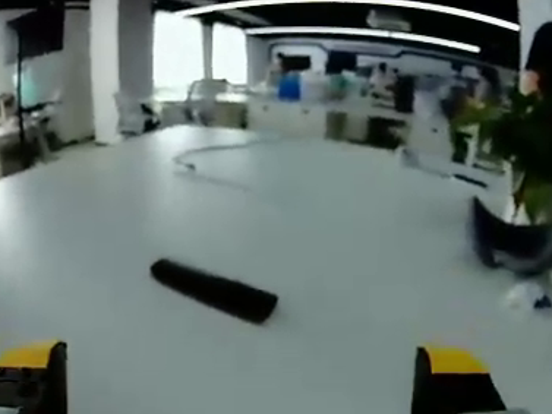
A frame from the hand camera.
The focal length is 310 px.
Tell me the depth offset from the remote at [214, 291] to the spot at pixel [63, 250]. [m] Number only.
Answer: 0.05
Camera-wise, the spot at pixel [107, 60] or the spot at pixel [15, 139], which is closer?
Answer: spot at pixel [15, 139]
Distance of the spot at pixel [107, 60] relative to the spot at pixel [318, 89] in m? Number only.
Answer: 2.56
What distance separates the spot at pixel [318, 89] from the camera in m? Number only.
Answer: 3.13
distance from camera to the spot at pixel [251, 10] in m? Number only.
Answer: 4.70
Estimate how far from the lens the spot at pixel [350, 364] is. [m] Number only.
Answer: 0.24
Is the spot at pixel [249, 144] out past 2.4 metres from the camera?
Answer: no
